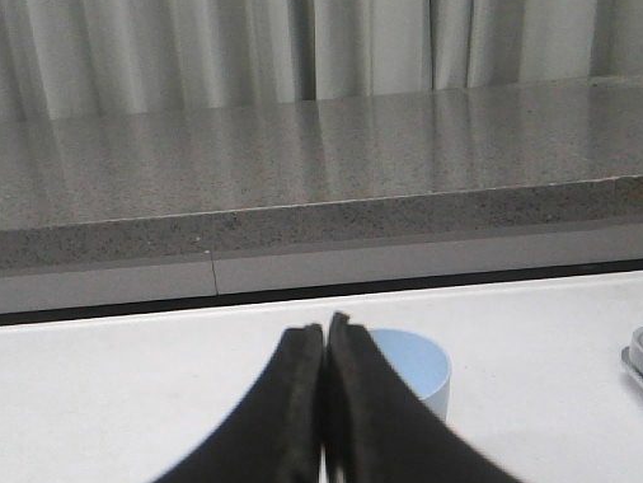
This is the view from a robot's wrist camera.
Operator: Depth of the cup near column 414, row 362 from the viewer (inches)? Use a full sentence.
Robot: The cup near column 414, row 362 is at a depth of 14.6 inches.
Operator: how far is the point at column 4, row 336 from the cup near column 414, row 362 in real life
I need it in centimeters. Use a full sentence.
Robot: The segment joining the cup near column 414, row 362 and the point at column 4, row 336 has a length of 40.8 centimeters.
